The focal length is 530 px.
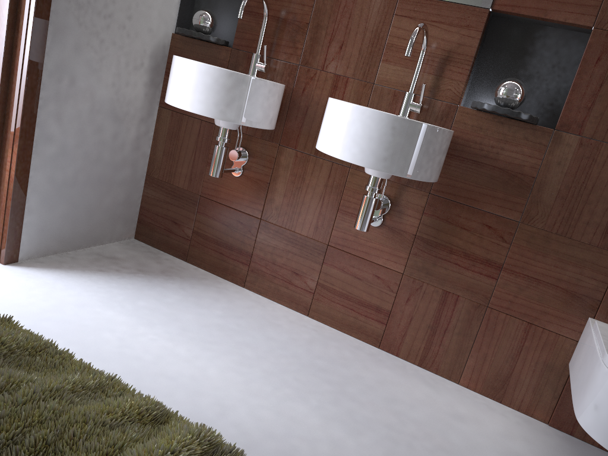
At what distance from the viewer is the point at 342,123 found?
1573mm

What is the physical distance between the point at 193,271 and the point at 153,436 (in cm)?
178

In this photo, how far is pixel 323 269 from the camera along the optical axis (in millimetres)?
2103

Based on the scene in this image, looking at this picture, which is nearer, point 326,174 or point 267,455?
point 267,455

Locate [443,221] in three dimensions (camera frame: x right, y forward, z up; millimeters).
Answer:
(497, 1879, 24)

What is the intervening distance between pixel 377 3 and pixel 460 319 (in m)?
1.17

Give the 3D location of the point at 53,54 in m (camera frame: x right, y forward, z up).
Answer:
(-0.86, 1.80, 0.59)

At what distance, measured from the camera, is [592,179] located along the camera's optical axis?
1665 millimetres

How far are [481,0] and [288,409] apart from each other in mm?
1435

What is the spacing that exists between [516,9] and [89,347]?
5.56 feet

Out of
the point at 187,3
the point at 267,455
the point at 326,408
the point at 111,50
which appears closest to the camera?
the point at 267,455

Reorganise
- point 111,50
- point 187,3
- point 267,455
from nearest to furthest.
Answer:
point 267,455 < point 111,50 < point 187,3

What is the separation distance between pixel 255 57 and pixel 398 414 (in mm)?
1389

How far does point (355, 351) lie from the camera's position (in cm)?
198

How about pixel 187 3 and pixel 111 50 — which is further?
pixel 187 3

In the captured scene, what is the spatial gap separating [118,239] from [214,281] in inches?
20.3

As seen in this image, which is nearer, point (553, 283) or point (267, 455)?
point (267, 455)

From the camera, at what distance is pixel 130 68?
2.12m

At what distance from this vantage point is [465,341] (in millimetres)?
1900

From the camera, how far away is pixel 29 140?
1828 millimetres

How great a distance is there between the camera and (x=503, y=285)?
1.82m

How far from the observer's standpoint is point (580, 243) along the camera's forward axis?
1.70 m

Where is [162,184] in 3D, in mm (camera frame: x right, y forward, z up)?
(-640, 2390, 195)
